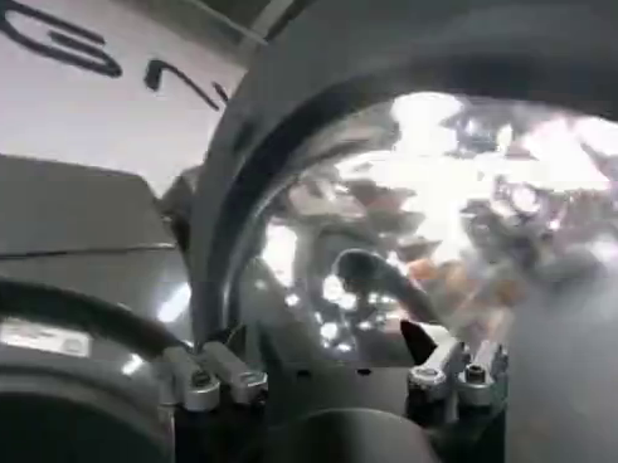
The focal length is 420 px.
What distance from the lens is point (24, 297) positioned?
0.375 m

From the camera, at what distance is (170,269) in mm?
514

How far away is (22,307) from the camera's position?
1.229 ft

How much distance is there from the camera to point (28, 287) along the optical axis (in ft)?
1.240

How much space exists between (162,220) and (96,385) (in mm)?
242

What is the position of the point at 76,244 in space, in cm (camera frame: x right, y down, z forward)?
(-25.0, 1.4, 44.4)

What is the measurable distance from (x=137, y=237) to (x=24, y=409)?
0.224 meters

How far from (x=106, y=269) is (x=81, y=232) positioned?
0.175ft

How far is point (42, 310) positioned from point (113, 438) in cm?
13.6

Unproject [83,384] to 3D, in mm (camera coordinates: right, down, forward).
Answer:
(-203, 138, 371)

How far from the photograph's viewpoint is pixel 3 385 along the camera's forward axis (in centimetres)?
33.8

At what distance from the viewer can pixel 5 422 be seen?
12.98 inches

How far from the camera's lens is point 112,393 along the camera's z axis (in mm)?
381

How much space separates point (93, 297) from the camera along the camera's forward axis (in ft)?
1.353

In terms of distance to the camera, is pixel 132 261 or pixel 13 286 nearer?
pixel 13 286

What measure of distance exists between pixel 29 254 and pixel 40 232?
3.3 centimetres

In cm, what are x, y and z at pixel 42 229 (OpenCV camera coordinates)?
(-27.6, -0.2, 42.8)

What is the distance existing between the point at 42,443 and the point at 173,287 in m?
0.200

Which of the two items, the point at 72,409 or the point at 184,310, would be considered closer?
the point at 72,409

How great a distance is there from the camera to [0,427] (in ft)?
1.071
